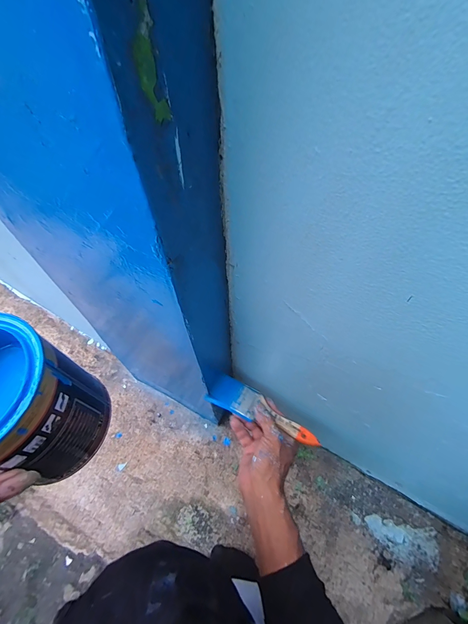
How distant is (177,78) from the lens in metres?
0.14

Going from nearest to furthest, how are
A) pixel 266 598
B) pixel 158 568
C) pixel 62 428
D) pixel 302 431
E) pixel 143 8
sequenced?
pixel 143 8 < pixel 62 428 < pixel 158 568 < pixel 266 598 < pixel 302 431

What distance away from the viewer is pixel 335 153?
0.17 metres

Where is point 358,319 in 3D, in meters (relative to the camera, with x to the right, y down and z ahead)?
(0.110, 0.007, 0.270)

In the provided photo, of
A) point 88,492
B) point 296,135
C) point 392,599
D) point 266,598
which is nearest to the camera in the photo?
point 296,135

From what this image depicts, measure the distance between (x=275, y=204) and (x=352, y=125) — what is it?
0.07 metres

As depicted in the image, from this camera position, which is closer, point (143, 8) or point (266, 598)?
point (143, 8)

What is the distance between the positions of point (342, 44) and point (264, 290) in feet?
0.67

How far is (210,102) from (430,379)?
0.29 metres

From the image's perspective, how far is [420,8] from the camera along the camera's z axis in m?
0.11

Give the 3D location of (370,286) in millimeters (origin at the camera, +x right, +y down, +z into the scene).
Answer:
(103, -19, 232)

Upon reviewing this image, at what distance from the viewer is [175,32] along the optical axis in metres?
0.13

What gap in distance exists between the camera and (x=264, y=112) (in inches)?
6.86

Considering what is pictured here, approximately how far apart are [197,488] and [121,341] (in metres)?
0.41

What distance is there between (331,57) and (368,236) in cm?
10.0

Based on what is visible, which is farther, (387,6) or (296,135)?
(296,135)

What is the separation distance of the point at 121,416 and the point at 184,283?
0.59 metres

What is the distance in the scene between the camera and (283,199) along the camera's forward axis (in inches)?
8.36

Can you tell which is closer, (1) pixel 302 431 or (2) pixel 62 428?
(2) pixel 62 428

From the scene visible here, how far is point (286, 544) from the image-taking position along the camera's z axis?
368 mm

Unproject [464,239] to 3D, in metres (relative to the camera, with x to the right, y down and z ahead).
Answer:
(0.127, -0.040, 0.169)

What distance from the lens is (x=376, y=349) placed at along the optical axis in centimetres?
29.0

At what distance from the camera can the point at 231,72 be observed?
166 mm
